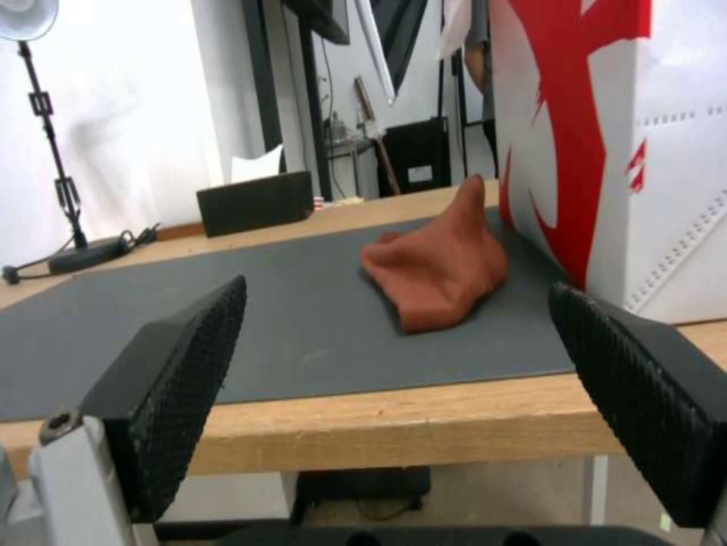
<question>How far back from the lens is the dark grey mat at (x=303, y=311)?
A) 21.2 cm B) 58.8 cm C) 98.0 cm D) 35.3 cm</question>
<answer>D) 35.3 cm</answer>
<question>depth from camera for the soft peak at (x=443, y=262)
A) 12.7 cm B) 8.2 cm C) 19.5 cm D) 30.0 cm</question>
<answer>D) 30.0 cm</answer>
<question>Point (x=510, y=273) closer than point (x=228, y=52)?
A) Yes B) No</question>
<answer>A) Yes</answer>
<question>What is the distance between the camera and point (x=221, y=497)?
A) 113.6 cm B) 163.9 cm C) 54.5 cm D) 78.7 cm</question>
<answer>A) 113.6 cm</answer>
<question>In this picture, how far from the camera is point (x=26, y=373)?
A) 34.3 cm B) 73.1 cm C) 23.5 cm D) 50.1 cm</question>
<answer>A) 34.3 cm</answer>
